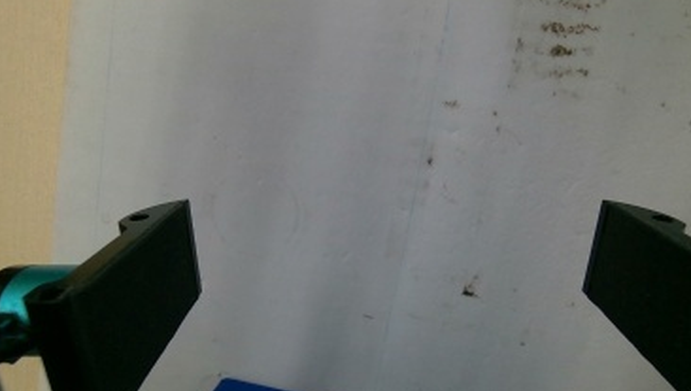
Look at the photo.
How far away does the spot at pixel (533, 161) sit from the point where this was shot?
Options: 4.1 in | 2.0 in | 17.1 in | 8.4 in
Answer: 8.4 in
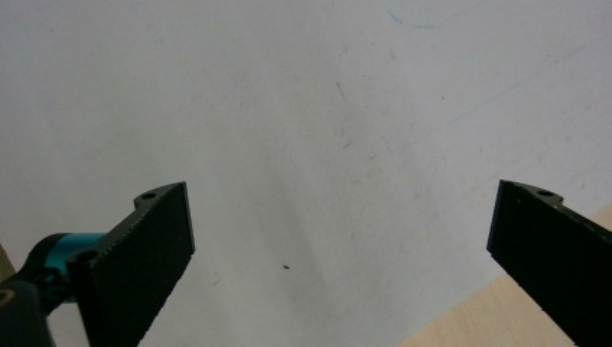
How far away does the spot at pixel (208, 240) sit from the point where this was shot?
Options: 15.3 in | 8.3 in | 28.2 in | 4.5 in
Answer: 8.3 in
